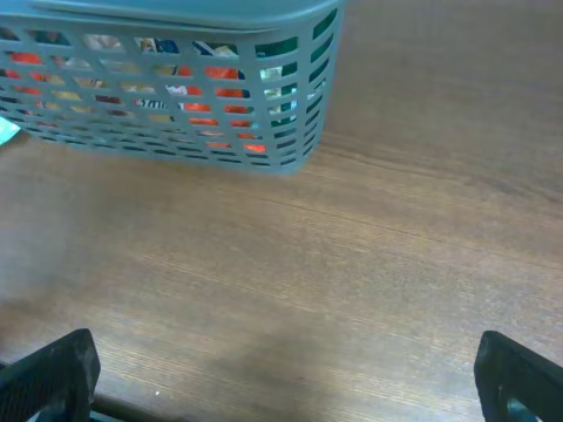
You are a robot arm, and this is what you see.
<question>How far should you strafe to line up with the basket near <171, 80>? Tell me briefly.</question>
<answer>8.1cm left, roughly.</answer>
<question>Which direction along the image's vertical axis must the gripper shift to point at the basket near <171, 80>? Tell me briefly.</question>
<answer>It has to go up to point at the basket near <171, 80>.</answer>
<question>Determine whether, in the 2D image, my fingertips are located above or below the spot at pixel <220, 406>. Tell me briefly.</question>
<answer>In the 2D image, the fingertips are above the spot at pixel <220, 406>.</answer>
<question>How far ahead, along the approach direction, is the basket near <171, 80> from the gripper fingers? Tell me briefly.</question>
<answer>The basket near <171, 80> is 20.1cm ahead.</answer>
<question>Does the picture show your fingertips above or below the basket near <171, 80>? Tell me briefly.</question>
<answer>The fingertips appear below the basket near <171, 80> in the picture.</answer>
